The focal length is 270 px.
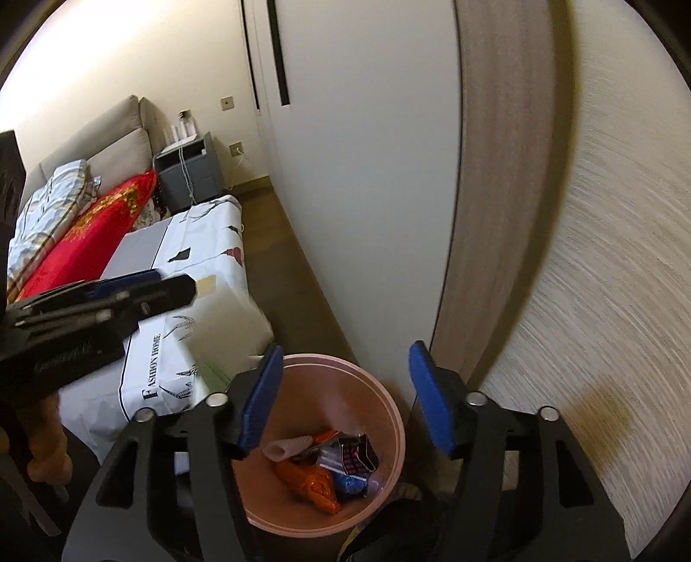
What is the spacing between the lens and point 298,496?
1.190ft

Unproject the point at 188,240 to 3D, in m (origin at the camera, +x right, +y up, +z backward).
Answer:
(-0.414, 0.115, -0.607)

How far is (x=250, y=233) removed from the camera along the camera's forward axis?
124.3 centimetres

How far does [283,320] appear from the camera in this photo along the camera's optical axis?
80.8 centimetres

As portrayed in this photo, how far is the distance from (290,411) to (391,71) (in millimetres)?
464

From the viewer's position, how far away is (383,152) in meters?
0.193

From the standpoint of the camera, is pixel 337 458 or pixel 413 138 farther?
pixel 337 458

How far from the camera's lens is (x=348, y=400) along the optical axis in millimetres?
389

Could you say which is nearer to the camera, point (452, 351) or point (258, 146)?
point (452, 351)

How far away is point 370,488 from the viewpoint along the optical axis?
0.376 meters

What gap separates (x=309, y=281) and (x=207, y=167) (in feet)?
3.141

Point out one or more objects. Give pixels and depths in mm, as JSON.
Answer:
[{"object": "round pink plastic bin", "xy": [391, 415], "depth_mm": 295}, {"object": "white patterned bedsheet", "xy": [207, 251], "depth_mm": 546}, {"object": "wrappers", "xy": [324, 475], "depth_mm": 373}]

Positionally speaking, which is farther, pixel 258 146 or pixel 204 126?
pixel 258 146

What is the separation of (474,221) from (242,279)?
45.2 cm

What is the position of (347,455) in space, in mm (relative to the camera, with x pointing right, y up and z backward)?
(4, -301, -397)

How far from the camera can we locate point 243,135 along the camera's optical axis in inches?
58.77

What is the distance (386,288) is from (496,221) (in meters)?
0.186

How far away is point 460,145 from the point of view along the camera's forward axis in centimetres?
11.1
